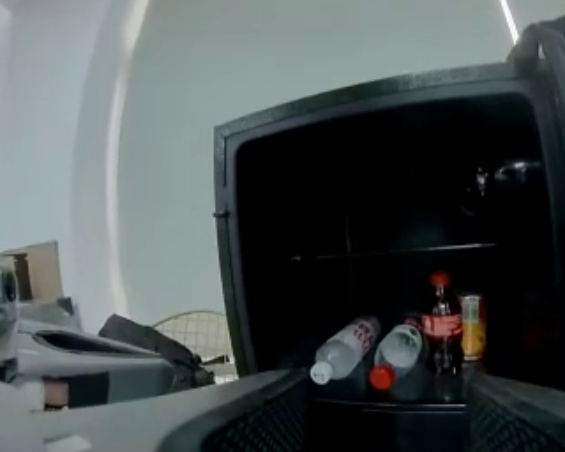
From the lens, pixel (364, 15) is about 96.1 centimetres away.
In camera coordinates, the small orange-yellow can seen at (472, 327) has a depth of 34.5 centimetres.
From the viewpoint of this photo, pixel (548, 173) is 15.7 centimetres away.
